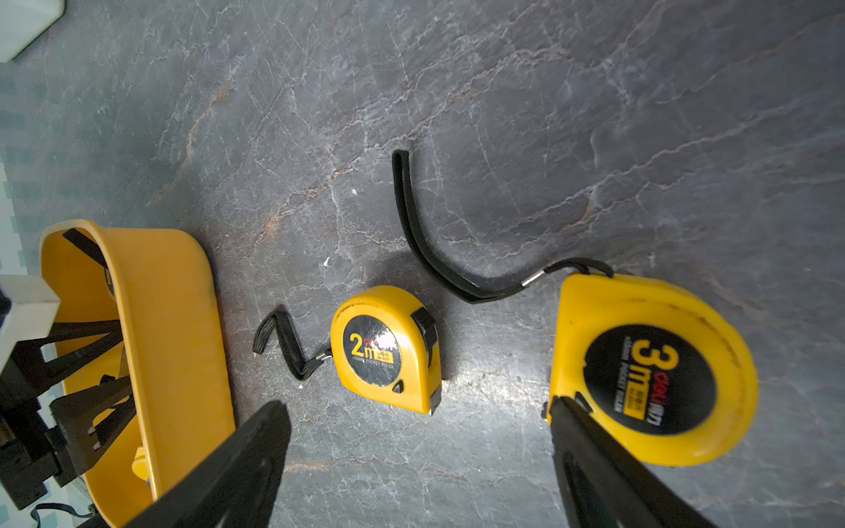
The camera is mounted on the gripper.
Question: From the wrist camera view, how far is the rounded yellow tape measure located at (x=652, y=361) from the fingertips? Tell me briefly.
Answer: Around 3 inches to the rounded yellow tape measure located at (x=652, y=361).

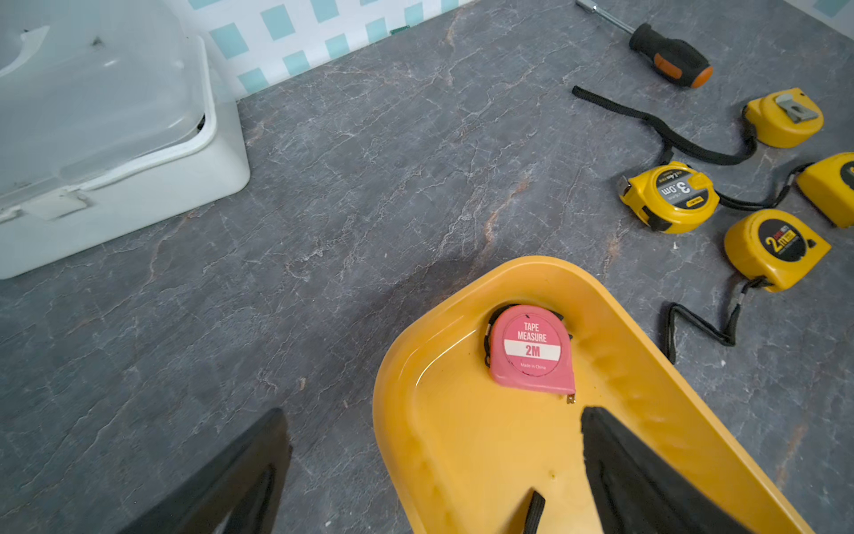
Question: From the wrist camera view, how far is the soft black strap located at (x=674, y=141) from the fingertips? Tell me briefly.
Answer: Around 14 inches to the soft black strap located at (x=674, y=141).

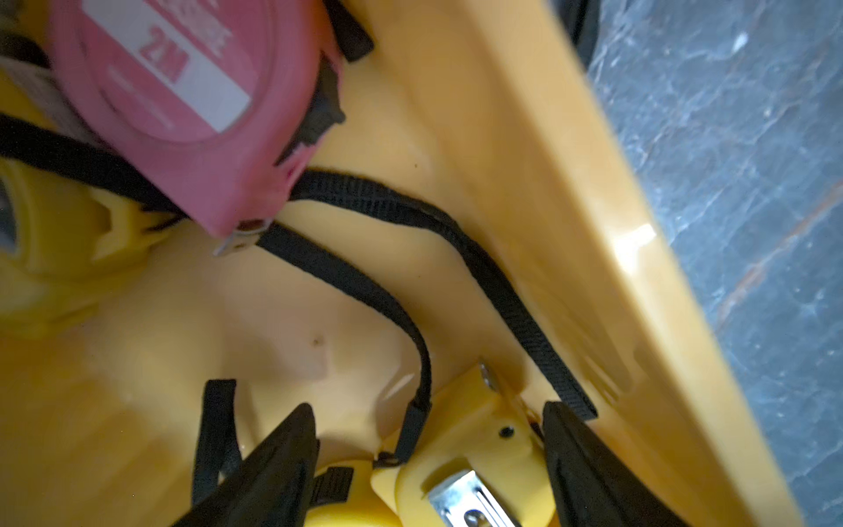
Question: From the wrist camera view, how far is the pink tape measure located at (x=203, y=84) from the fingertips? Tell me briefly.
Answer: Around 4 inches to the pink tape measure located at (x=203, y=84).

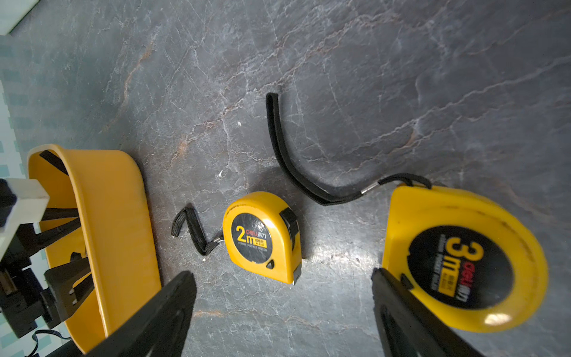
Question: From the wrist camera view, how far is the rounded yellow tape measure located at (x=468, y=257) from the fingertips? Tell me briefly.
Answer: Around 3 inches to the rounded yellow tape measure located at (x=468, y=257).

